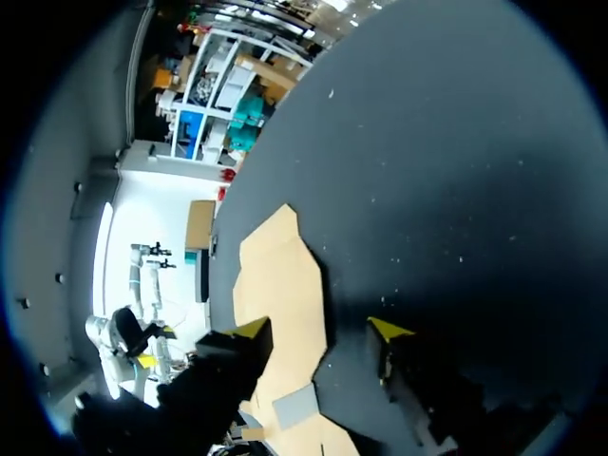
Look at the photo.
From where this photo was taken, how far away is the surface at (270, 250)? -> 0.239 m.
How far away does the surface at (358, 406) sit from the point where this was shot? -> 0.108 m.
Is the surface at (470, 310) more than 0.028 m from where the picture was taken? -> Yes.
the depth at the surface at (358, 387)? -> 0.112 m.
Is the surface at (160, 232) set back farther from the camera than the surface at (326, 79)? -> Yes.
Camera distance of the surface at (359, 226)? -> 0.132 m.
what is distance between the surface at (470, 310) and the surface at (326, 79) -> 0.273 m.
